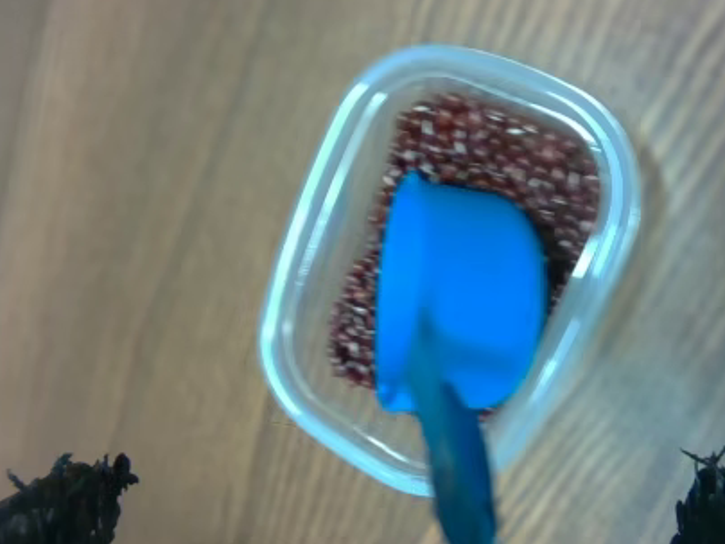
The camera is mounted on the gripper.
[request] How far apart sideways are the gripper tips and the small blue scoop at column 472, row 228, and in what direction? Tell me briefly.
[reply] It's 0.02 m right.
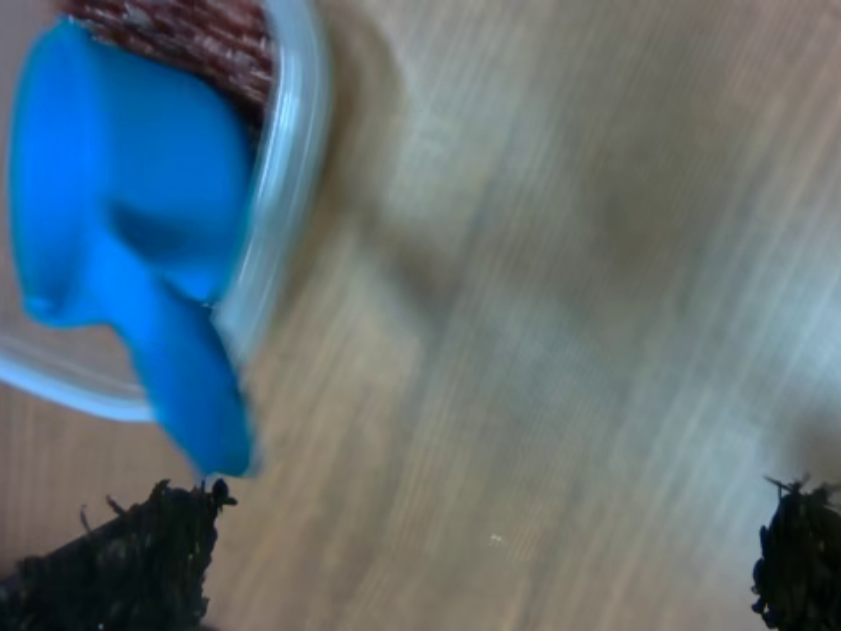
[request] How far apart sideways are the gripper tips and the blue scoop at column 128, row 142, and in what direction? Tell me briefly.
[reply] It's 0.10 m left.
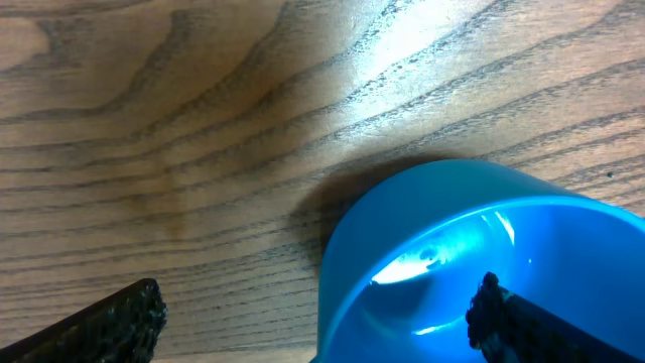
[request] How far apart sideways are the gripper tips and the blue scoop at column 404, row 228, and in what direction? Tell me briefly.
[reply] It's 0.02 m right.
